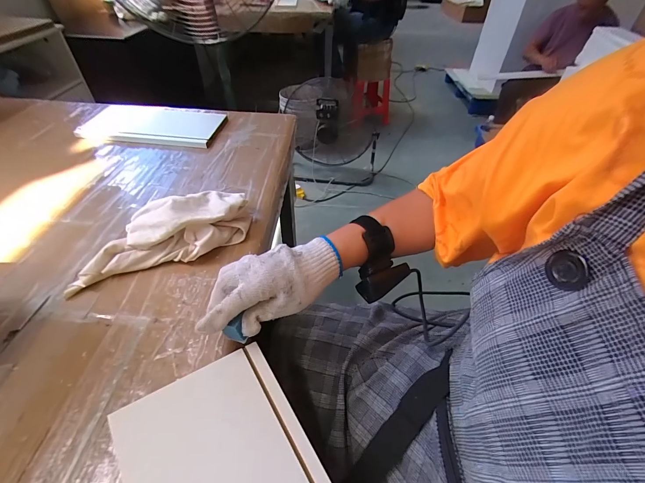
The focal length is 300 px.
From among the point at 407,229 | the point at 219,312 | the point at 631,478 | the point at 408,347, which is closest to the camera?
the point at 631,478

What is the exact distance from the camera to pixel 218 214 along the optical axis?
0.431 metres

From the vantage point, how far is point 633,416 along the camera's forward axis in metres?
0.138

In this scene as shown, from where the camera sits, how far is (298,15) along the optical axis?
2.038 metres

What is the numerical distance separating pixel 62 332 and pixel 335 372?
1.113 feet

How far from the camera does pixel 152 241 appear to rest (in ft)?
1.340

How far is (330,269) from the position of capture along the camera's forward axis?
1.082ft

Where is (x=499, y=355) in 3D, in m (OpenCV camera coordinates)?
(0.116, 0.075, 0.197)

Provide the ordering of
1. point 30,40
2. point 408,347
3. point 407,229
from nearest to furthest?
point 407,229, point 408,347, point 30,40

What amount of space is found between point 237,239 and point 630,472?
0.435 metres

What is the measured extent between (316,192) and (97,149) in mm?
1428

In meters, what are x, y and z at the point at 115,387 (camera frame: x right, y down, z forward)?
(-0.213, 0.151, 0.310)

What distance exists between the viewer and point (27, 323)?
1.164 ft

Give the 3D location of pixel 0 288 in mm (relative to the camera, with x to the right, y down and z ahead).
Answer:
(-419, 61, 391)

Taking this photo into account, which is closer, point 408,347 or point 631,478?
point 631,478

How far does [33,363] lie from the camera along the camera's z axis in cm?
32.4

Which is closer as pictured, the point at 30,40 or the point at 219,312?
the point at 219,312

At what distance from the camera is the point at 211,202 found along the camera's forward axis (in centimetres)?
45.6

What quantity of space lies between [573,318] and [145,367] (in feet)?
1.246

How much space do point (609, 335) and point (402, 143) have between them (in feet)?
8.487

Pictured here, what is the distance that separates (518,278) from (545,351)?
0.049 metres

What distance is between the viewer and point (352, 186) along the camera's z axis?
2.046 m

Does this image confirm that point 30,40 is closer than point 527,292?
No
